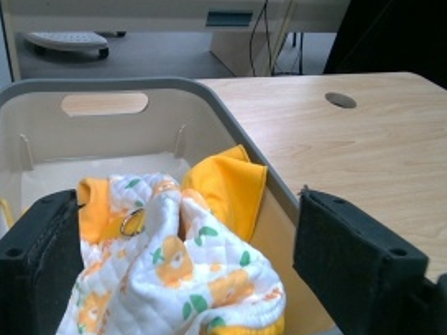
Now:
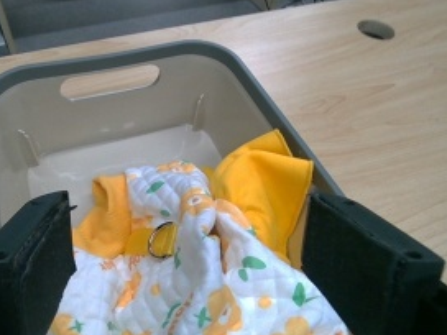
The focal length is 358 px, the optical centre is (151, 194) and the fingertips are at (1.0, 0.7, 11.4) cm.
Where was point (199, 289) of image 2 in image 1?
[157, 234]
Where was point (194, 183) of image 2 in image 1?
[166, 178]
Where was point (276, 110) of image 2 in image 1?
[242, 132]
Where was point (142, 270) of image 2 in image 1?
[112, 249]
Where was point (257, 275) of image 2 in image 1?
[210, 241]
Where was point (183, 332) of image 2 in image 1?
[139, 267]
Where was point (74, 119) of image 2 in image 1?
[70, 132]
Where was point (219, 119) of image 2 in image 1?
[196, 146]
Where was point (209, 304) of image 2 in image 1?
[164, 246]
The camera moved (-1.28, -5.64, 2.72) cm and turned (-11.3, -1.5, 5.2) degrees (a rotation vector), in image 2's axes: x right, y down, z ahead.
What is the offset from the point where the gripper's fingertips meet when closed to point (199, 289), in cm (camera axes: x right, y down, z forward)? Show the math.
Same point in image 1: (157, 234)
Lens distortion: small
With the camera's turn undone = (157, 234) rotated by (11.3, 1.5, -5.2) degrees = (167, 162)
Parallax in y = 162 - 289 = -127 px
Pixels from centre = 162 - 194 = -32 px
Depth = (focal length · move down - pixels from centre · move ahead) / parallax = (358 · (-5.64) - (-32) · 2.72) / (-127) = (-2019.12 - (-87.04)) / (-127) = -1932.08 / (-127) = 15.2 cm
Right of the camera = (x - centre x) · depth / focal length = (199 - 151) · 15.2 / 358 = 2.0 cm
Down from the camera = (y - centre y) · depth / focal length = (289 - 194) · 15.2 / 358 = 4.0 cm
From the fingertips = (right, down, depth) - fingertips = (2.0, 4.0, 15.2) - (1.0, 0.7, 11.4) = (1.0, 3.3, 3.8) cm
Between the fingers? no
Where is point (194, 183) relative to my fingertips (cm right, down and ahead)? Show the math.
Same point in image 1: (166, 178)
Lens distortion: small
With the camera's turn undone = (166, 178) rotated by (11.3, 1.5, -5.2) degrees = (171, 104)
Parallax in y = 104 - 183 = -79 px
Pixels from centre = 104 - 194 = -90 px
Depth = (focal length · move down - pixels from centre · move ahead) / parallax = (358 · (-5.64) - (-90) · 2.72) / (-79) = (-2019.12 - (-244.8)) / (-79) = -1774.32 / (-79) = 22.5 cm
Right of the camera = (x - centre x) · depth / focal length = (194 - 151) · 22.5 / 358 = 2.7 cm
Down from the camera = (y - centre y) · depth / focal length = (183 - 194) · 22.5 / 358 = -0.7 cm
From the fingertips = (right, down, depth) - fingertips = (2.7, -0.7, 22.5) - (1.0, 0.7, 11.4) = (1.7, -1.4, 11.1) cm
Between the fingers? no
